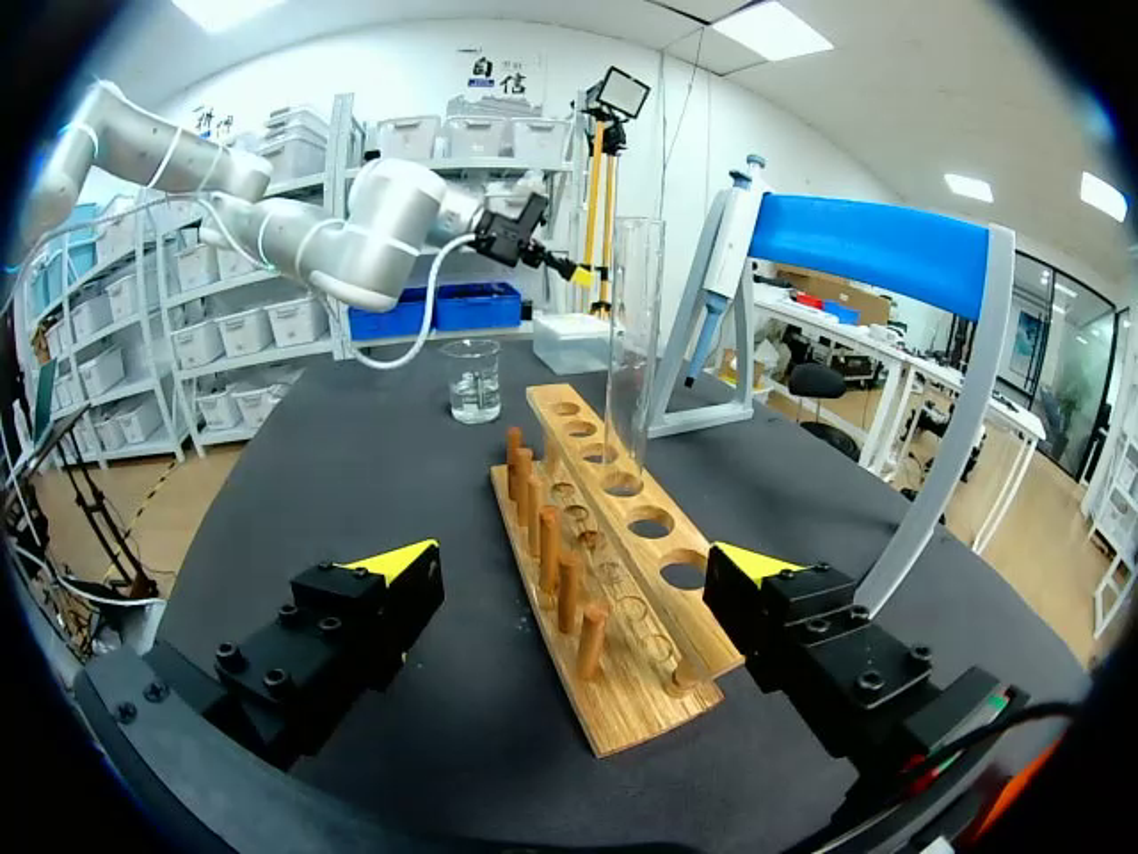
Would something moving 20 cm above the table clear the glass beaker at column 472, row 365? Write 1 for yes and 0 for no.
1

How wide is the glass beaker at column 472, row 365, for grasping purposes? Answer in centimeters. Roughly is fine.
The glass beaker at column 472, row 365: about 6 cm.

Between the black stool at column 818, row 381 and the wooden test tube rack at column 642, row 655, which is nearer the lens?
Looks like the wooden test tube rack.

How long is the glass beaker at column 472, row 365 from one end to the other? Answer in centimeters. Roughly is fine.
It's about 9 cm long.

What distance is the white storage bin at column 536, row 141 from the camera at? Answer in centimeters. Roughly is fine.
I'd estimate 145 cm.

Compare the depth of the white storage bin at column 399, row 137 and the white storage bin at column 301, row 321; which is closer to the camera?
Going with the white storage bin at column 399, row 137.

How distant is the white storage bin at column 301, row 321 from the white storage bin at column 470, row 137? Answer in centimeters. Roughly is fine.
Around 121 cm, point to point.

